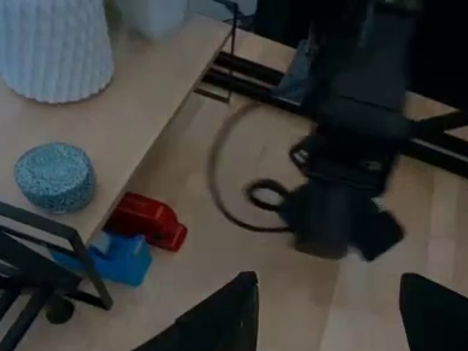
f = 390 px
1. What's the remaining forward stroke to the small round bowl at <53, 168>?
24.3 cm
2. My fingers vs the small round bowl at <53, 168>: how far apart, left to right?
22.2 cm left
